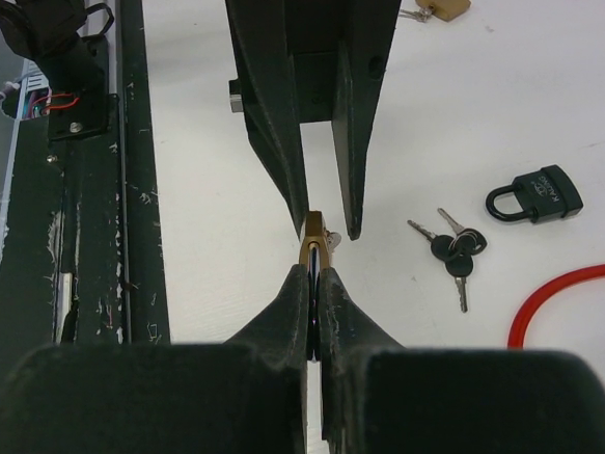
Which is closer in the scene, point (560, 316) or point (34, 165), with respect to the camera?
point (560, 316)

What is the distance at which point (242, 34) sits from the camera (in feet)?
0.52

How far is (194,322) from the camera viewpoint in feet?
1.26

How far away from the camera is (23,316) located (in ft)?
1.29

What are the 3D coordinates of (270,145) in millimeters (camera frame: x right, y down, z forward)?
(-17, -43, 215)

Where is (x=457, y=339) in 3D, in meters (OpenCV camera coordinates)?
(0.140, 0.101, 0.361)

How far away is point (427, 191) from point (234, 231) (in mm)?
214

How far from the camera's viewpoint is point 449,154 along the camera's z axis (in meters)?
0.47

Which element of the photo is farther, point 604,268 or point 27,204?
point 27,204

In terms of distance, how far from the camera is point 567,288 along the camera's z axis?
37.7cm

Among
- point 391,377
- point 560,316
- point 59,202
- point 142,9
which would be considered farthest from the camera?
point 142,9

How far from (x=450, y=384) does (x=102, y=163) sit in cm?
52.5

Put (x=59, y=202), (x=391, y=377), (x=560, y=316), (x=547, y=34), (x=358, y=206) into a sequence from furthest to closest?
(x=547, y=34) > (x=59, y=202) > (x=560, y=316) > (x=358, y=206) > (x=391, y=377)

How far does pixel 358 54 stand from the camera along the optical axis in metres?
0.17

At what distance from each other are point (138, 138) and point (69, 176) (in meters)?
0.09

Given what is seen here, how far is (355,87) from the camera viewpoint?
0.576ft

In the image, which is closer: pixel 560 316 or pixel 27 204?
pixel 560 316

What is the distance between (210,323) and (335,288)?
291mm

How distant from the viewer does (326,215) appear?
1.428 ft

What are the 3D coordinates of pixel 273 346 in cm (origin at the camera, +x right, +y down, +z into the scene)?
(-0.6, 2.3, 7.8)

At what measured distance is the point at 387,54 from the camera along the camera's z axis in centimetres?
17.2

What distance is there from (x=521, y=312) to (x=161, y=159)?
420mm

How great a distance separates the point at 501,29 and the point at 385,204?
1.180ft
